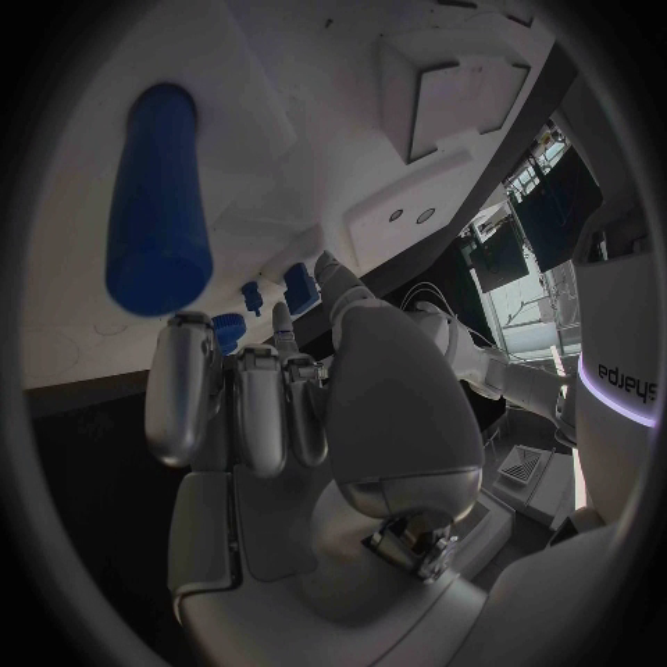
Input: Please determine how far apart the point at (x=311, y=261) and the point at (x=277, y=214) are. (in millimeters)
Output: Somewhere around 54 millimeters.
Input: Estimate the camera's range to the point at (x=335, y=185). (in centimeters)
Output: Roughly 9.2 centimeters.
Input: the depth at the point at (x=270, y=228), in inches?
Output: 3.8 inches, roughly.
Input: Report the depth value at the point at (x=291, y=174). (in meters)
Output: I'd say 0.072 meters.
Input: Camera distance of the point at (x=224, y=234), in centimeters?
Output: Maybe 8.1 centimeters.
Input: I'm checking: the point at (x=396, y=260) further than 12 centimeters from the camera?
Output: Yes
